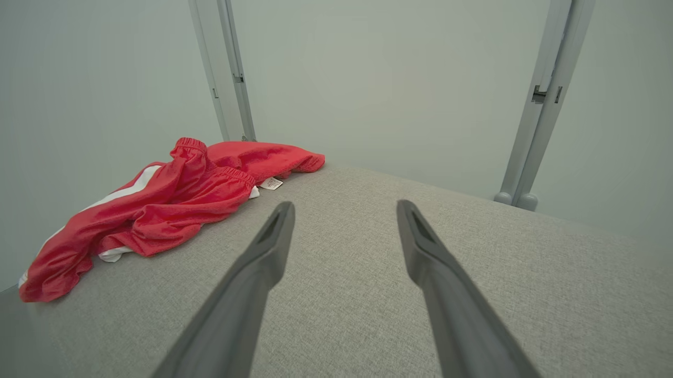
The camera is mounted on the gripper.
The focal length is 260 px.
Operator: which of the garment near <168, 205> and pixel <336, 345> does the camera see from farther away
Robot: garment near <168, 205>
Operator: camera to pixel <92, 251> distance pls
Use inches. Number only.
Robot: 11.8
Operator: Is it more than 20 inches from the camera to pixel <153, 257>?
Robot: no
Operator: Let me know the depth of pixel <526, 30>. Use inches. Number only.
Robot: 19.5
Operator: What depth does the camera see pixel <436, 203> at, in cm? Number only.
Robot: 37.7
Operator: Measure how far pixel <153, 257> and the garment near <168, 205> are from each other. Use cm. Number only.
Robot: 6.5
